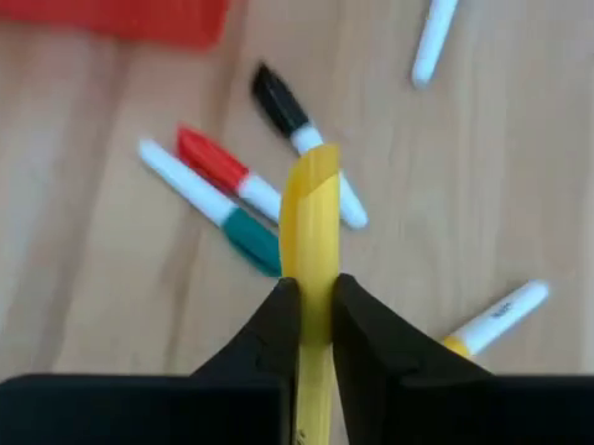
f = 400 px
How much does the black cap at x=281, y=106 measure along its longest side?
1.3 in

How far is the black cap at x=281, y=106 from where the picture was taken?
7.1 in

Order the white marker at x=434, y=32 and the yellow marker at x=311, y=198 by distance to the camera: which is closest?
The yellow marker

In the real world, how wide is the black cap at x=281, y=106?
0.5 in

